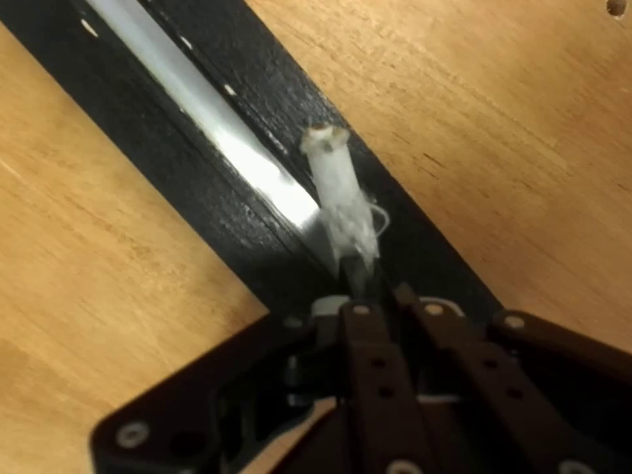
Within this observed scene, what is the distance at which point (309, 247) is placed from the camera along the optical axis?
7.53 inches

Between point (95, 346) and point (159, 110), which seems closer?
point (159, 110)

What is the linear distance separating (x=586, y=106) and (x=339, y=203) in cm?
15.2

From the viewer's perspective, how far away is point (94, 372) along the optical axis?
0.233m

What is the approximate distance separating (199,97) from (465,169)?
132 mm

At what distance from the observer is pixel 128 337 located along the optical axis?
23.2 centimetres

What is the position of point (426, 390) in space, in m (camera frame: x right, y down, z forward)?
(0.028, 0.039, 0.124)

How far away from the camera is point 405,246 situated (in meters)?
0.193

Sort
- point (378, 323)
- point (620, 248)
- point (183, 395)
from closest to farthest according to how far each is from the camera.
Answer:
point (183, 395)
point (378, 323)
point (620, 248)

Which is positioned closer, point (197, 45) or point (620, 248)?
point (197, 45)

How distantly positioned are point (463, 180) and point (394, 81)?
5.8 cm

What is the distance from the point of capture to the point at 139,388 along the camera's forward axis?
236mm

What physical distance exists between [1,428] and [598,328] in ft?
1.001

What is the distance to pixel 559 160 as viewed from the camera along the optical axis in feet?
0.801

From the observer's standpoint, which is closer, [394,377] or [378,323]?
[394,377]

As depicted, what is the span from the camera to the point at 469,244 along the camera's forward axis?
0.244 meters

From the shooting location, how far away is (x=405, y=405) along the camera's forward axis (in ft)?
0.280

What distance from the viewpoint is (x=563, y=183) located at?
0.806 feet

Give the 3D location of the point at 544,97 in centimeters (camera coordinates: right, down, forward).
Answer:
(10.9, -6.7, 24.0)

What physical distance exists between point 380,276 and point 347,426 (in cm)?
7.7

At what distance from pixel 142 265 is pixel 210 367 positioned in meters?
0.143

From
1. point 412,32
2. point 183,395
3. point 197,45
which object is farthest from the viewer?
point 412,32

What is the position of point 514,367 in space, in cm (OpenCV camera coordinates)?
(3.9, 2.6, 9.9)
